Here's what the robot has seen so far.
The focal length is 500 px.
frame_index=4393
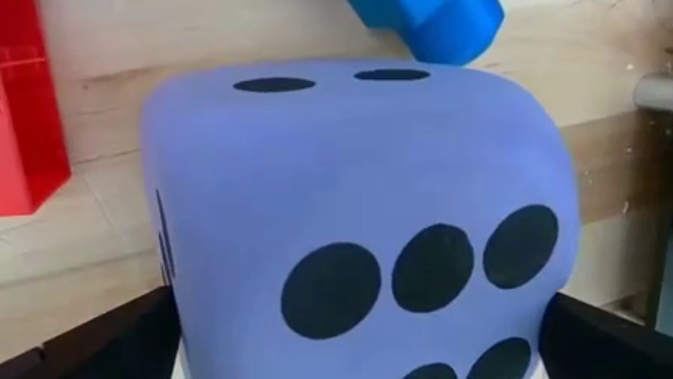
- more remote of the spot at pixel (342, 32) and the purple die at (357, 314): The spot at pixel (342, 32).
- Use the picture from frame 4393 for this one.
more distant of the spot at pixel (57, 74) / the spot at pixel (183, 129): The spot at pixel (57, 74).
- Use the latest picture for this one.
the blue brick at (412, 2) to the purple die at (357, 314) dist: 0.080 m.
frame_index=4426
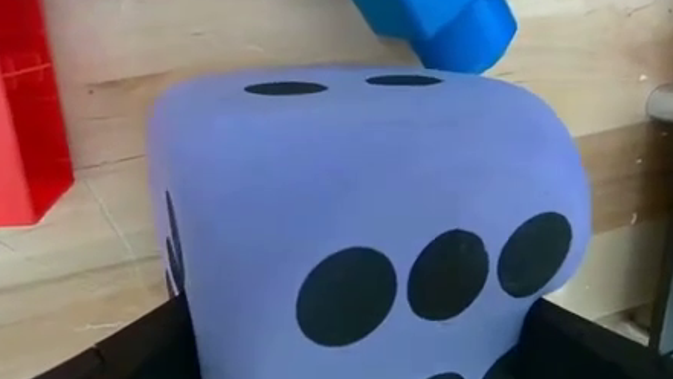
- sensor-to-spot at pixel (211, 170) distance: 0.074 m.
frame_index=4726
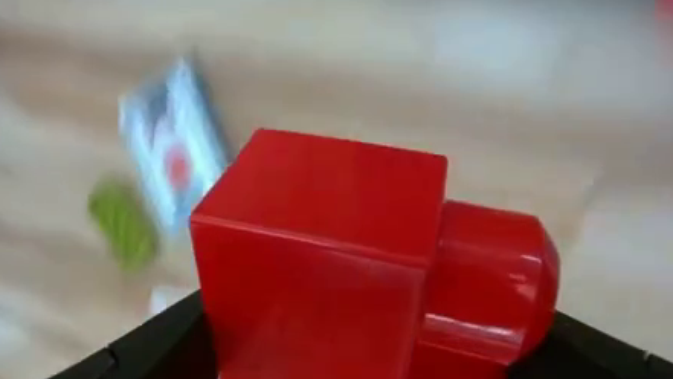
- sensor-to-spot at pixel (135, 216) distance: 0.366 m.
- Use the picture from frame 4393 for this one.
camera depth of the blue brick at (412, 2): 0.125 m.
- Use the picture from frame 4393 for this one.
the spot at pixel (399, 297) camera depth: 0.085 m.
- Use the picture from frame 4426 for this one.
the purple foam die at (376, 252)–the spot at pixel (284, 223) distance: 0.014 m.
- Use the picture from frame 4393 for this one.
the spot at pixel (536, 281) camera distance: 0.097 m.
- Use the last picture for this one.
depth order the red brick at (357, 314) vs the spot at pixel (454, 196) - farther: The spot at pixel (454, 196).
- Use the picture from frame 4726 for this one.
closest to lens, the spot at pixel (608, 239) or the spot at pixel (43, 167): The spot at pixel (608, 239).
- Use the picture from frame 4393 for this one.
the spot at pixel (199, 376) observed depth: 0.084 m.
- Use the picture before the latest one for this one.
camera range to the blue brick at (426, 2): 0.114 m.
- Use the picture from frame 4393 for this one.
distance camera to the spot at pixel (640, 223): 0.220 m.
